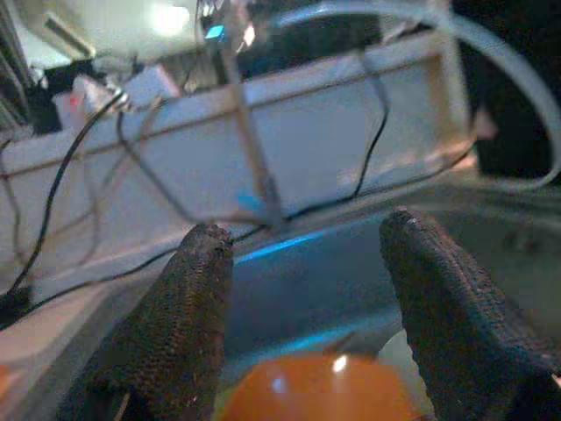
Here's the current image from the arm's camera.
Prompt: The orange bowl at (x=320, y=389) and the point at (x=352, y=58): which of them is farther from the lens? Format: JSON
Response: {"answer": "point at (x=352, y=58)"}

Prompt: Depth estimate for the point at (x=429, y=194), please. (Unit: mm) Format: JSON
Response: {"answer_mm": 535}

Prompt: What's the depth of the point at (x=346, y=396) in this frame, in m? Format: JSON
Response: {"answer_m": 0.365}

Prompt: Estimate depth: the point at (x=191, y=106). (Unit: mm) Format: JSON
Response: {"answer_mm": 529}

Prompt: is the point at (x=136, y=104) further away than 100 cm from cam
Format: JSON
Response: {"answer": false}

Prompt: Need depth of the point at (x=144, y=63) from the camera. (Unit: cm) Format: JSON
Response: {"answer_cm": 51.7}

